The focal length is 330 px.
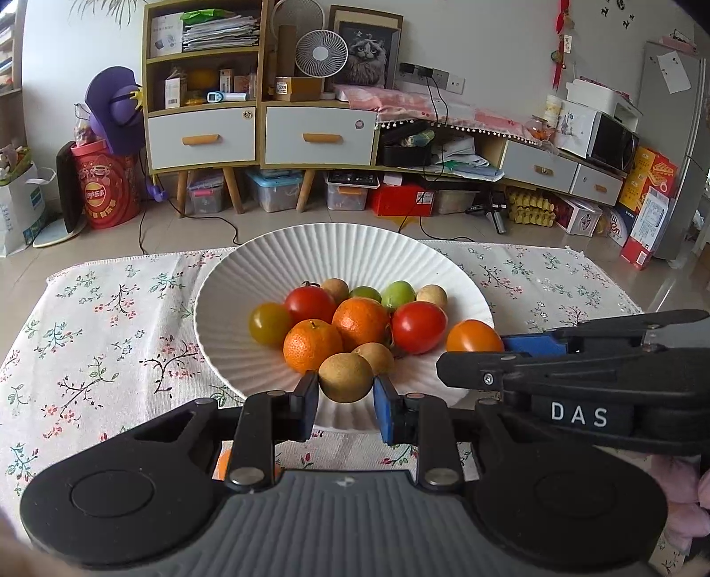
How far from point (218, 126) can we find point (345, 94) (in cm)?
42.2

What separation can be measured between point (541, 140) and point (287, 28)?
3.628 feet

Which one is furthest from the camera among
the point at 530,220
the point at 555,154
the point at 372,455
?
the point at 530,220

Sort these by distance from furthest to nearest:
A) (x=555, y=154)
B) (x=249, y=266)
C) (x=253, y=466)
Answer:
(x=555, y=154), (x=249, y=266), (x=253, y=466)

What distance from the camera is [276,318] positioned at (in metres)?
0.20

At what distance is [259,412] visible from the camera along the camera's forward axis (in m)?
0.09

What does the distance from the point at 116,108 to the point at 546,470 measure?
125.6cm

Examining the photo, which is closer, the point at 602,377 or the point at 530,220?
the point at 602,377

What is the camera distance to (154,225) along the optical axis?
100.1cm

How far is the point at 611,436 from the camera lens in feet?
0.21

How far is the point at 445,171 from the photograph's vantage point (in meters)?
1.09

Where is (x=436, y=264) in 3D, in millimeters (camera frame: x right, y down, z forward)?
(78, -34, 276)

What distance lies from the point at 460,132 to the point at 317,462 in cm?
126.0

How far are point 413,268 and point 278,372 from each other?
15.0 cm

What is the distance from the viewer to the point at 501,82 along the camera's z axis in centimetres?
112.7

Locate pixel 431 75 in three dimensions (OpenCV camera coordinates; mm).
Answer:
(356, -935, 1086)

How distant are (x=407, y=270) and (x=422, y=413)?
0.20 meters

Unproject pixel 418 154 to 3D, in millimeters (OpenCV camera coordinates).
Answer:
(253, -516, 1045)

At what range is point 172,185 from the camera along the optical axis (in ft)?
3.28

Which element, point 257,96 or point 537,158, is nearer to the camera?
point 257,96

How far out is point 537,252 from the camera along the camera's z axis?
411mm

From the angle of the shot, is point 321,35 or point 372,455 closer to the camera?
point 372,455

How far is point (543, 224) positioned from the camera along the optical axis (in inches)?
53.78
